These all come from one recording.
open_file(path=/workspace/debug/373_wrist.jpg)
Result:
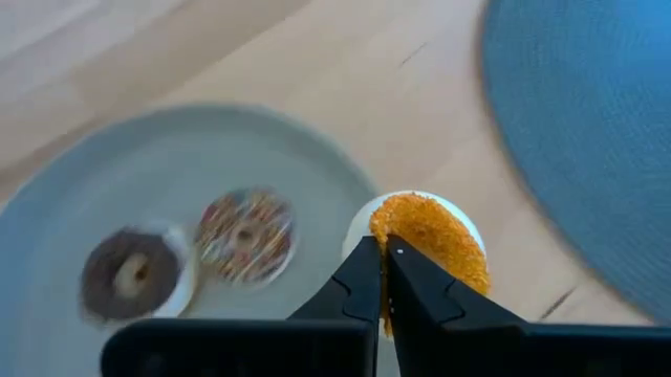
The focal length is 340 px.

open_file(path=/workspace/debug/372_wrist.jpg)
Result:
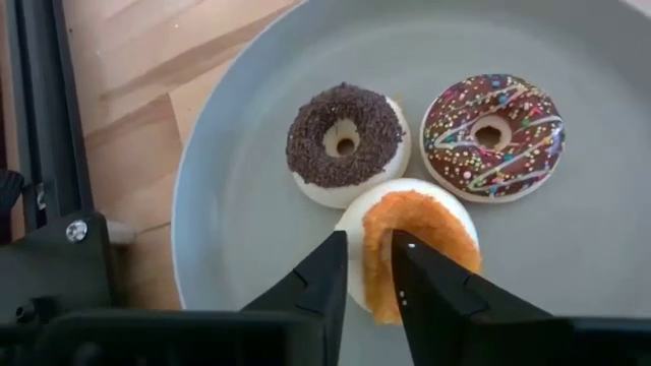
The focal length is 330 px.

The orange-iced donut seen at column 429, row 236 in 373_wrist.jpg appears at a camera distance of 0.12 m.
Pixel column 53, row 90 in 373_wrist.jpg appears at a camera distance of 0.19 m.
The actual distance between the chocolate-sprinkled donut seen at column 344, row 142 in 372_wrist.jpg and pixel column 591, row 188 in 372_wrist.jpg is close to 0.09 m.
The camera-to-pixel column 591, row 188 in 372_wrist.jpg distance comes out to 0.12 m.
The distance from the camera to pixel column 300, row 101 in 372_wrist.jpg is 0.15 m.
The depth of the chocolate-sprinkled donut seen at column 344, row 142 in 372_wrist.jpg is 0.14 m.
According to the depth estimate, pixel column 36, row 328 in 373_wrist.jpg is 0.15 m from the camera.
